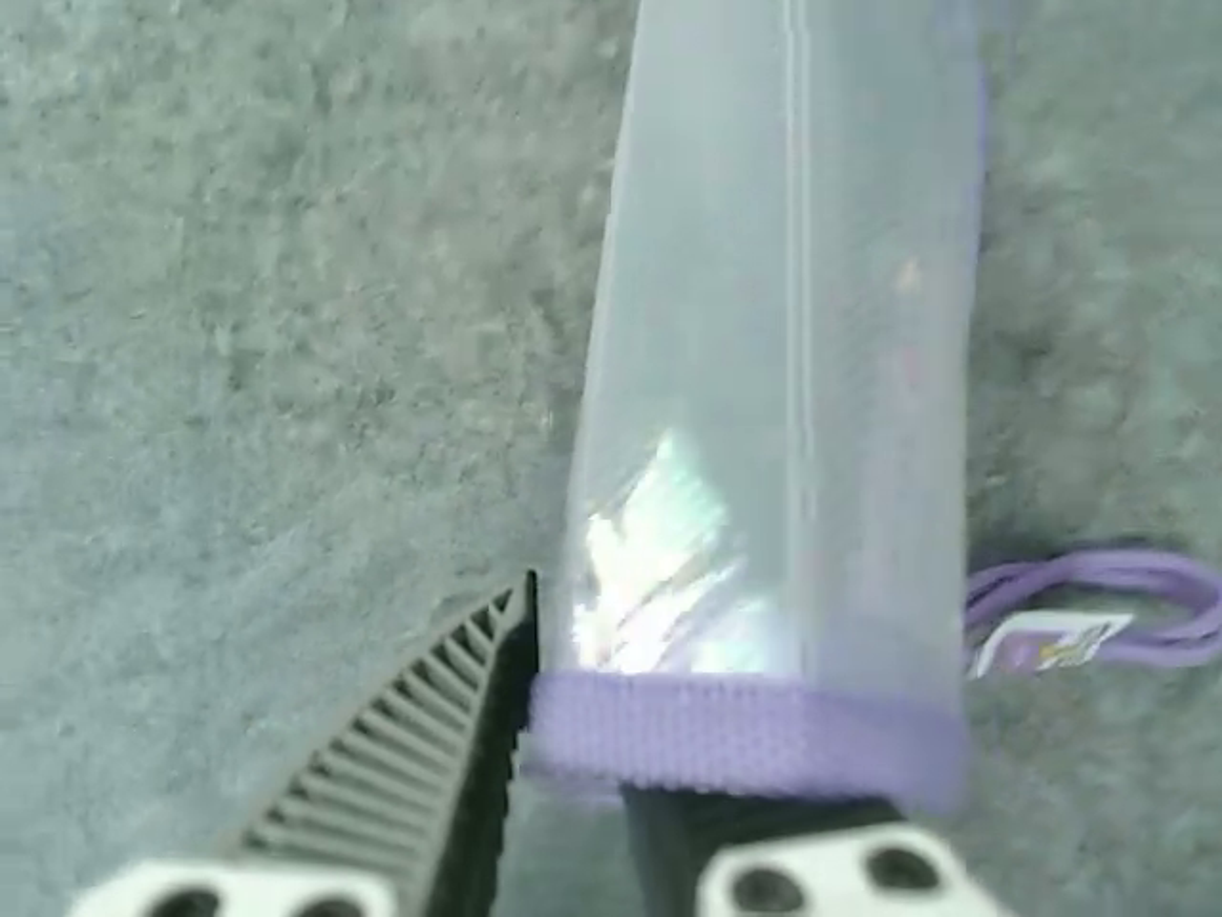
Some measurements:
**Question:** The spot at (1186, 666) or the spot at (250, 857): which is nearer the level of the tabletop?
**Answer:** The spot at (1186, 666) is lower.

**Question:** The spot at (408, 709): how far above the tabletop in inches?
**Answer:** It's 5.1 inches up.

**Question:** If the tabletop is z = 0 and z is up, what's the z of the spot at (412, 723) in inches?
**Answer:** It's 5.2 inches up.

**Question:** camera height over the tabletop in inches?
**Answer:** The camera is at 9.0 inches.

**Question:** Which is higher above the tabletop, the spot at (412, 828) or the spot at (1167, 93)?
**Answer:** It's the spot at (412, 828).

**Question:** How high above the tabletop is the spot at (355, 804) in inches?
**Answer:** Its height is 5.7 inches.

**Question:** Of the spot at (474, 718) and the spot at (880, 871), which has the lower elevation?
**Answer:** The spot at (474, 718) is lower.

